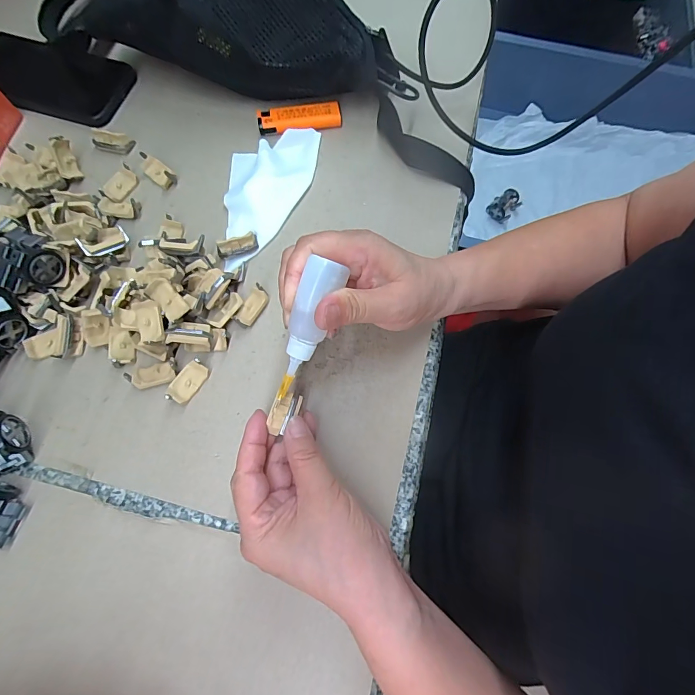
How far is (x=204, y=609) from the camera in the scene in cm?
25.0

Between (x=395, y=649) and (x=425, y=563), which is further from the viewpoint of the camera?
(x=425, y=563)

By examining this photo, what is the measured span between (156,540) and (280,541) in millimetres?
111

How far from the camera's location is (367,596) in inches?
7.91

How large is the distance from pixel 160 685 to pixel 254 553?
119 mm

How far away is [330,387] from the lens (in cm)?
29.7

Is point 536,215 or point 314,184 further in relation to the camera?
point 536,215

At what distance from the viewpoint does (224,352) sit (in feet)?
1.003

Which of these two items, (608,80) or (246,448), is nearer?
(246,448)

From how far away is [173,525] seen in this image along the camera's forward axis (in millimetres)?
264

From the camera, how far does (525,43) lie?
62.5cm

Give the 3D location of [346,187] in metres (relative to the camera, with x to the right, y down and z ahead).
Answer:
(-0.001, -0.149, 0.359)

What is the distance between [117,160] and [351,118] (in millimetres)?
231

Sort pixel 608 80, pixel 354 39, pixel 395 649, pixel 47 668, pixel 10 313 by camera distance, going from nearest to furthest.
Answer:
pixel 395 649 < pixel 47 668 < pixel 10 313 < pixel 354 39 < pixel 608 80

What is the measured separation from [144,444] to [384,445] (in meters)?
0.175

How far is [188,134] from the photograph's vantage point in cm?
38.2

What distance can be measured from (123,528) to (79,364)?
130 mm

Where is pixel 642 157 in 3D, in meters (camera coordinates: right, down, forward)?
(0.512, -0.329, 0.667)

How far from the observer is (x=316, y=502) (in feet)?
0.705

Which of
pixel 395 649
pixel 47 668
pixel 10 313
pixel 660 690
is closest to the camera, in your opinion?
pixel 660 690

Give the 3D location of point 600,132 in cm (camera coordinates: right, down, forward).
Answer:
(45.1, -38.4, 68.6)

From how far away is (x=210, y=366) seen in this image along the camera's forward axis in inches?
11.89

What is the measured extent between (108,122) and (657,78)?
0.816 meters
